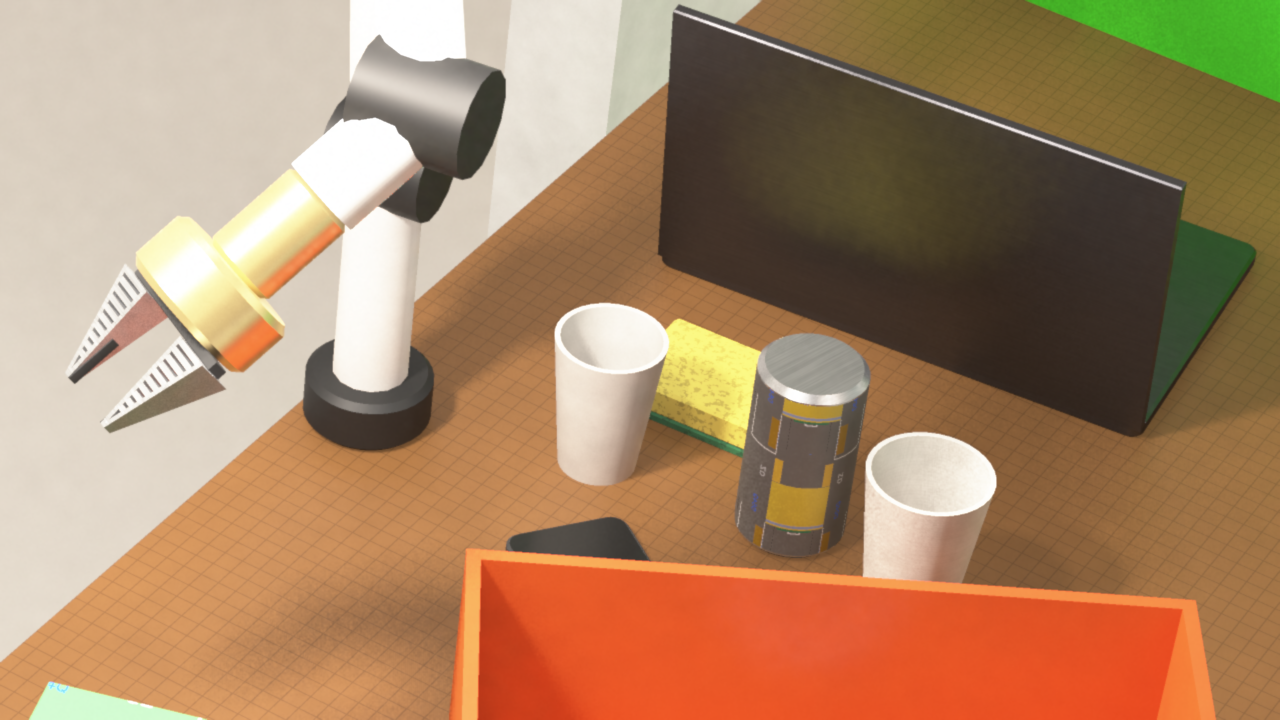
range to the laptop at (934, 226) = 2.7 metres
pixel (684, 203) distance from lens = 2.8 metres
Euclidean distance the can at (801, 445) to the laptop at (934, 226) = 0.2 metres
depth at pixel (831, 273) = 2.8 metres
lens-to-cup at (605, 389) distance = 2.6 metres
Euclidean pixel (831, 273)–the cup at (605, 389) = 0.2 metres
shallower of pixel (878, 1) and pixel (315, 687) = Pixel (315, 687)
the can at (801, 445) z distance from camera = 2.6 metres
